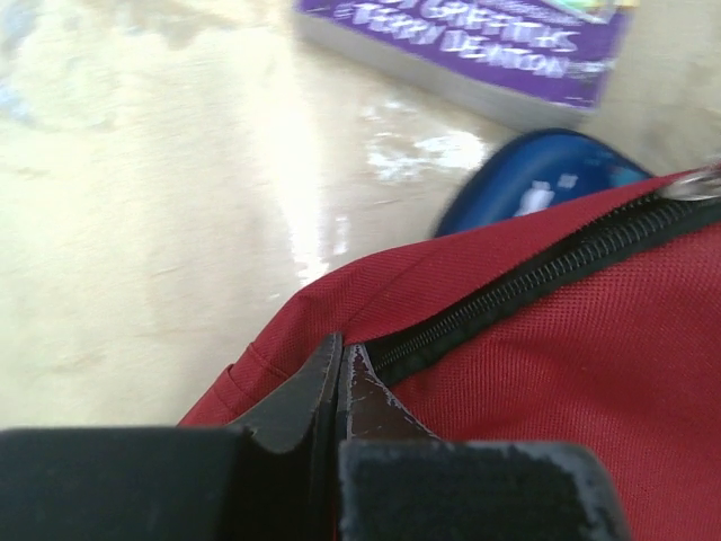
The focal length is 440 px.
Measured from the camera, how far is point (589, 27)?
7.03 inches

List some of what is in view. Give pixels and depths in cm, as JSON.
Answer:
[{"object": "black zipper", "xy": [530, 283], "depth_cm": 13.2}]

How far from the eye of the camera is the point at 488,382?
0.143 m

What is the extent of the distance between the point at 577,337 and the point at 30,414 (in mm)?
225

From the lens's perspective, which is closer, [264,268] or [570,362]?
[570,362]

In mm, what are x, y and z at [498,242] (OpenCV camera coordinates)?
(38, -9, 129)

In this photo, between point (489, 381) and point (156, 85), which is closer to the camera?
point (489, 381)

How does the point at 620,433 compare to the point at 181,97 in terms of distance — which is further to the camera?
the point at 181,97

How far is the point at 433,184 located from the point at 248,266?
0.301ft

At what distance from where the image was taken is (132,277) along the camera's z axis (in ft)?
0.640

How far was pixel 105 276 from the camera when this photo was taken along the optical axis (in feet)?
0.639

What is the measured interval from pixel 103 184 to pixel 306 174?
92 mm

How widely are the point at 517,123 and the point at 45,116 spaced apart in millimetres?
213

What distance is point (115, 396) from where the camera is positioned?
19.3 centimetres

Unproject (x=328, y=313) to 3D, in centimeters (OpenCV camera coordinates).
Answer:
(-1.3, 1.3, 14.1)

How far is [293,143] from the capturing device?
0.200 metres

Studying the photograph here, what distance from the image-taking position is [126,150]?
0.197 metres

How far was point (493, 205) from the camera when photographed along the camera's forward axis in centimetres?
16.8
